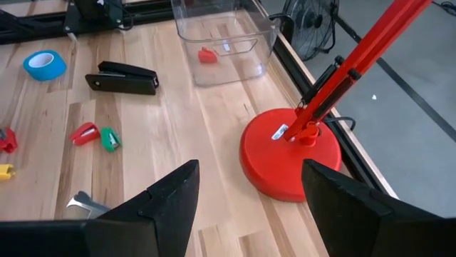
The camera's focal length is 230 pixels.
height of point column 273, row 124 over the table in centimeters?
2.7 centimeters
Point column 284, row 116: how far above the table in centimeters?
2.8 centimeters
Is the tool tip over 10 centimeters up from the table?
yes
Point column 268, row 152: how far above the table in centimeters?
2.7 centimeters
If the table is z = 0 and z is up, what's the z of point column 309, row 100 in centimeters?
11.4 centimeters
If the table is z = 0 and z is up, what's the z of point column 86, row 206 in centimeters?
2.0 centimeters
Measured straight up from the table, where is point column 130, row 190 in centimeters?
0.0 centimeters
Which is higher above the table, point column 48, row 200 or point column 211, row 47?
point column 211, row 47
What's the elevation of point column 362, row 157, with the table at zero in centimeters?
1.8 centimeters
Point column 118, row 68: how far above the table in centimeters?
2.8 centimeters
